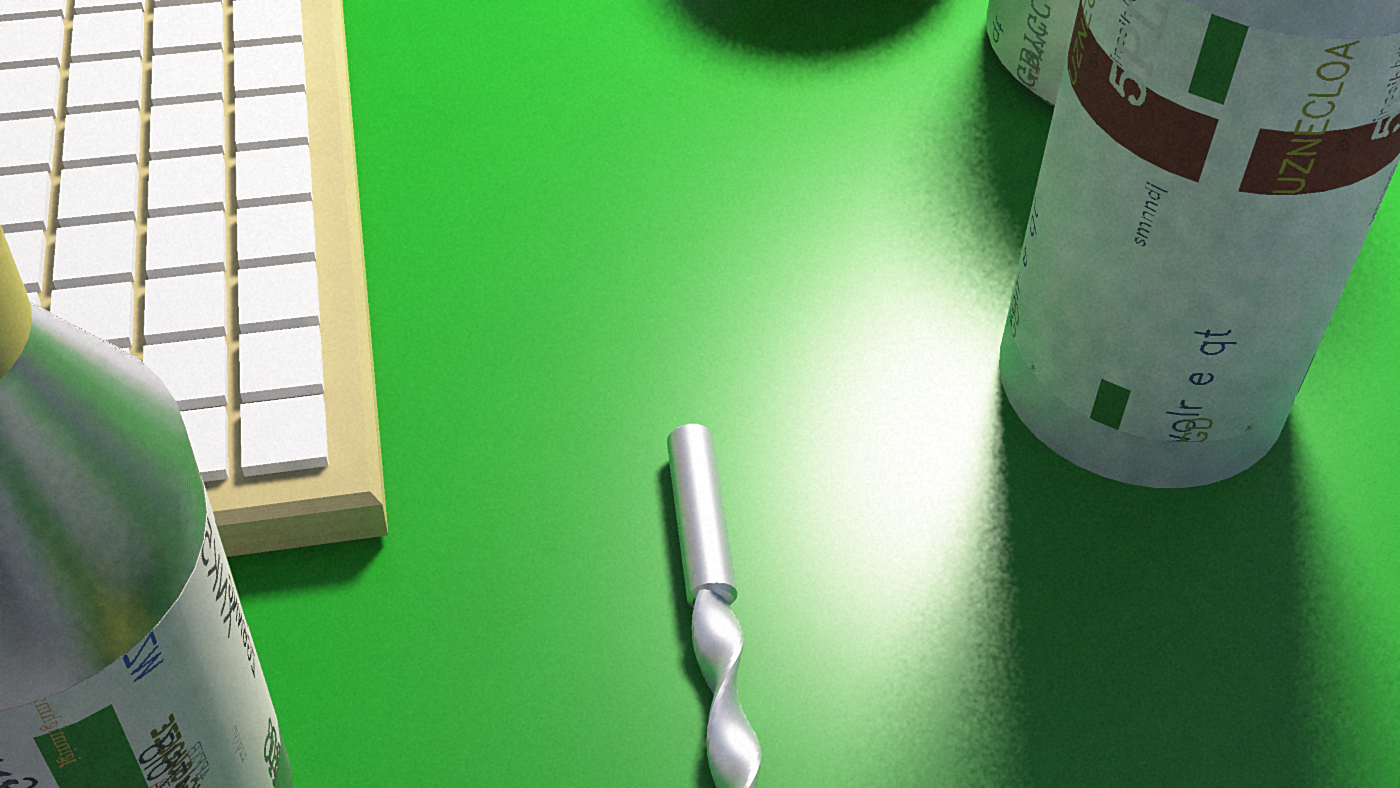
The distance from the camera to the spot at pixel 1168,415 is 0.337 metres.
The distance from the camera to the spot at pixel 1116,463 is 0.351 metres.
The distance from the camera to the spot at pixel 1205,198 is 0.296 metres.
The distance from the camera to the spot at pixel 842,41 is 0.448 metres.
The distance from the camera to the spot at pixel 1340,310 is 0.389 metres.
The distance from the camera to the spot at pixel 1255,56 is 0.273 metres.
